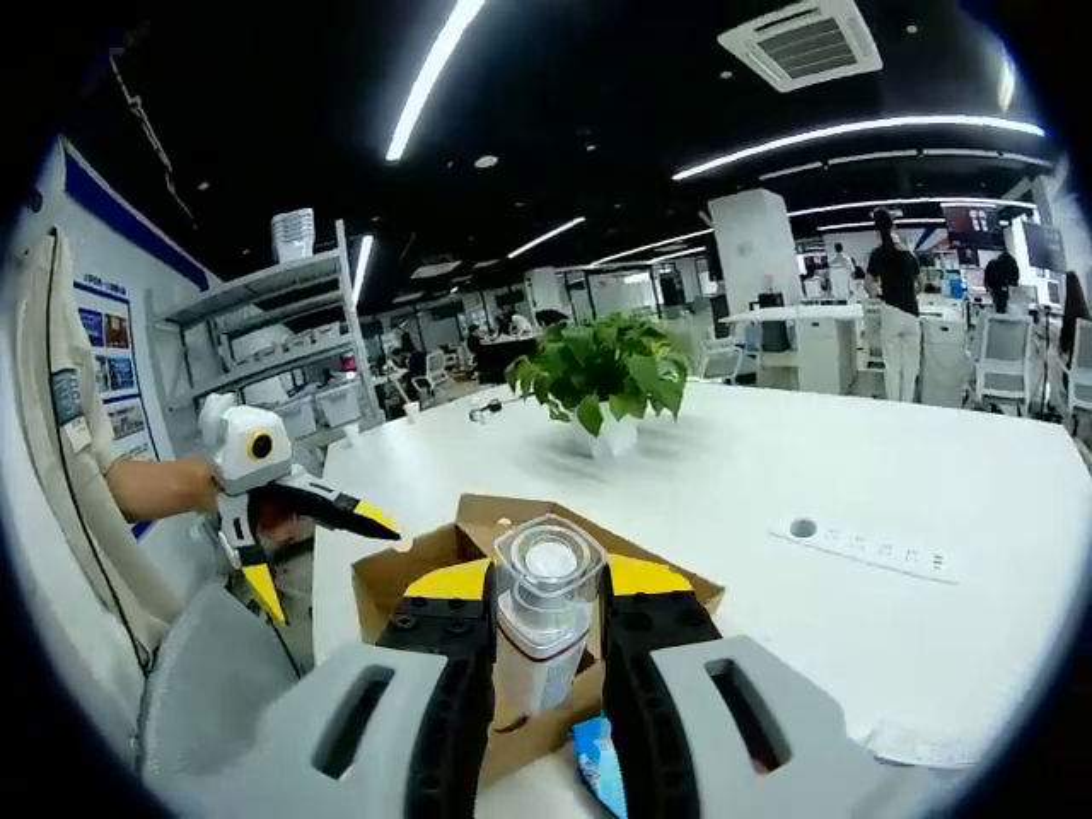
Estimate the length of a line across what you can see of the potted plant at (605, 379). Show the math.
True size ≈ 28.0 cm
Edge pixels: (560, 421), (661, 329)
Size in the image = √((661 − 560)² + (421 − 329)²) = 137 px
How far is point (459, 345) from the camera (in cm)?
596.2
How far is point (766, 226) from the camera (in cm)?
414.4
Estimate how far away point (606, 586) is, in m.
0.092
